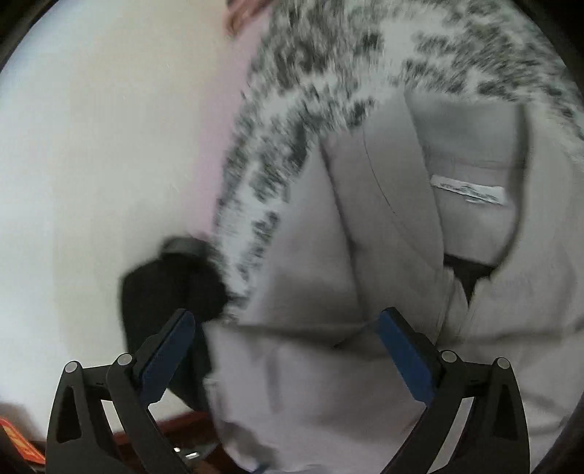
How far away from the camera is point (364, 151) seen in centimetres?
17.4

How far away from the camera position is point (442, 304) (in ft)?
0.421

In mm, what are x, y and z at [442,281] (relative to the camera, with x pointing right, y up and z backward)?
(109, -25, -130)

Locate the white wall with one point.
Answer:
(109, 163)

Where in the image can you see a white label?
(470, 193)

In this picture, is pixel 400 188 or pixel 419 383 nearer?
pixel 419 383

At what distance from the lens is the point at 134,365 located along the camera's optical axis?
6.0 cm

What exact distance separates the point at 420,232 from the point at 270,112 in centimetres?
23.4

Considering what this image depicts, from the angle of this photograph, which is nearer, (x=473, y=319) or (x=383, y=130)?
(x=473, y=319)

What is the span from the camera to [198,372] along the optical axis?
30.0 cm

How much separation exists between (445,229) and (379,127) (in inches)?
3.97

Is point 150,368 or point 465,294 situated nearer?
point 150,368

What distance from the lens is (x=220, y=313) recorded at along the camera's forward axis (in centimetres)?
31.3

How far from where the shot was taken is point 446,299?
0.127 m

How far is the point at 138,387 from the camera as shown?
0.052 metres

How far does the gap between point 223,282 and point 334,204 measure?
21.3 cm

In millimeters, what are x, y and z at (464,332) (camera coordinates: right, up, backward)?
(126, -62, -115)

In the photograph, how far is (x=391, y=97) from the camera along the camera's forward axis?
151 millimetres

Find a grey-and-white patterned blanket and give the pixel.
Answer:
(329, 91)
